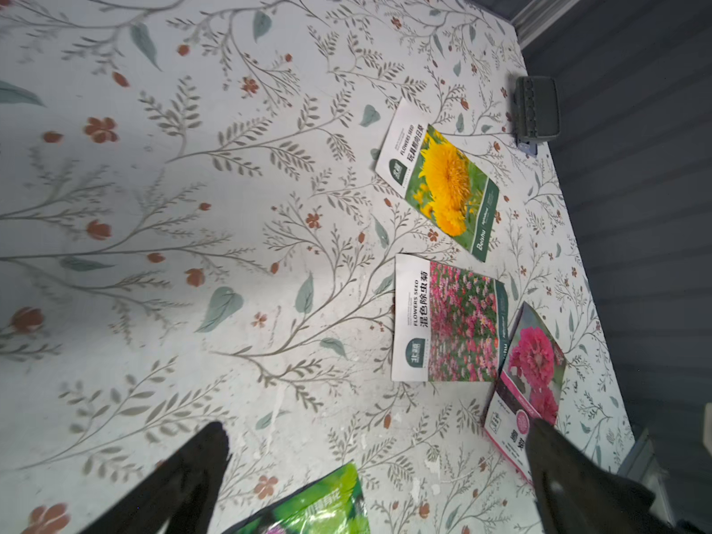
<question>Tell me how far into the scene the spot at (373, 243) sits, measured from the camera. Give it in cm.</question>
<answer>28.1</answer>
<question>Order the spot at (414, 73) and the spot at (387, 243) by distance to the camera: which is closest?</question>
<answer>spot at (387, 243)</answer>
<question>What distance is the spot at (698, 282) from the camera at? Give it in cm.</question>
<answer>42.2</answer>
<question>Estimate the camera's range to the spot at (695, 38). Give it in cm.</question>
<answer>39.4</answer>
